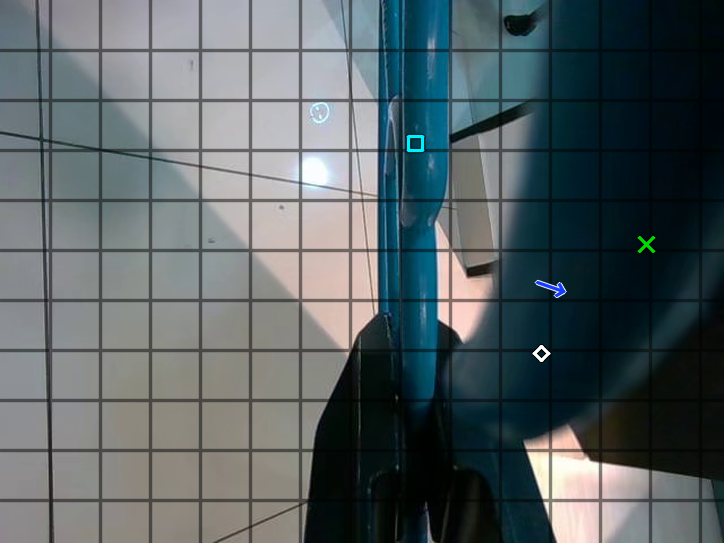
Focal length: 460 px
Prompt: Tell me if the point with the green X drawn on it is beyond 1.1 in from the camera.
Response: Yes

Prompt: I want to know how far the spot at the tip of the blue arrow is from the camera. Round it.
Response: Close to 3 in.

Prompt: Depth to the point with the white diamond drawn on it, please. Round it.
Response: 3 in or so.

